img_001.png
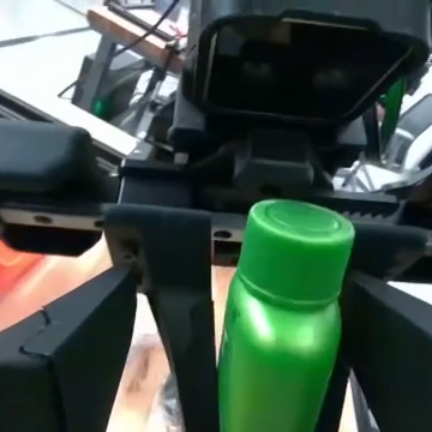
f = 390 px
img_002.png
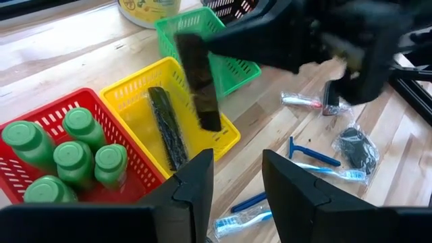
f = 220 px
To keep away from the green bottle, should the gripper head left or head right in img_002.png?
right

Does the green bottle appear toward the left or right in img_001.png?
right

